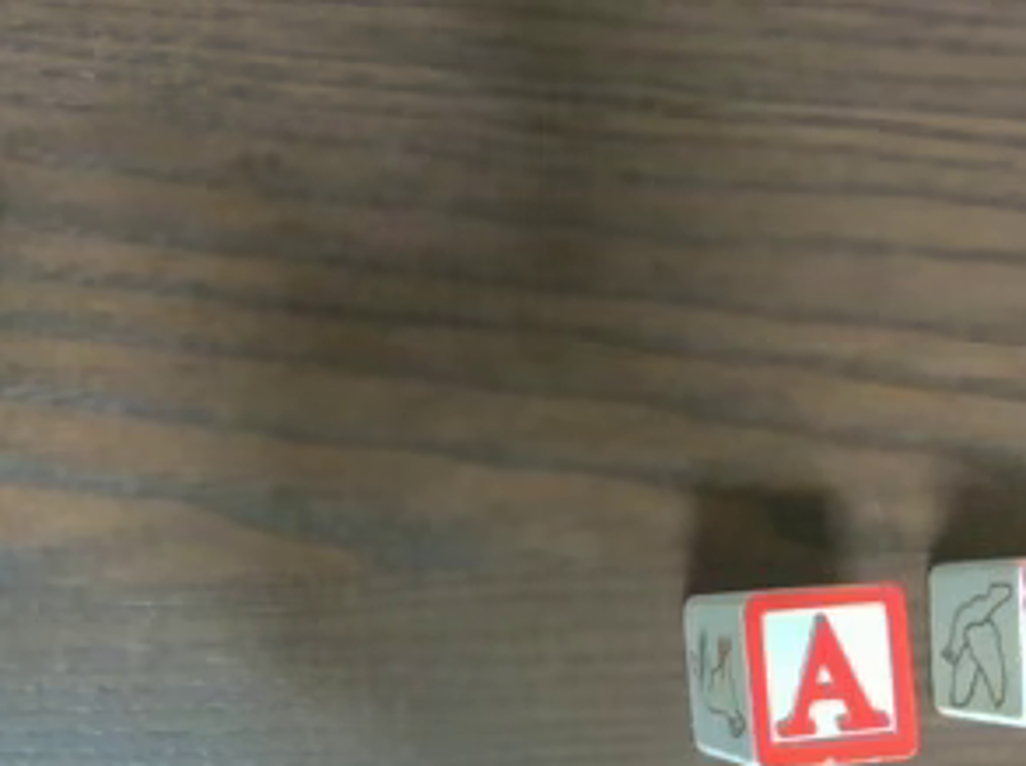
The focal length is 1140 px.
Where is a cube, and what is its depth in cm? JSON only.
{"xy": [800, 652], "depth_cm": 19.1}
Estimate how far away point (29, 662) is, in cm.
20.4
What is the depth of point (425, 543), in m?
0.215
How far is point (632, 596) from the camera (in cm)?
21.9
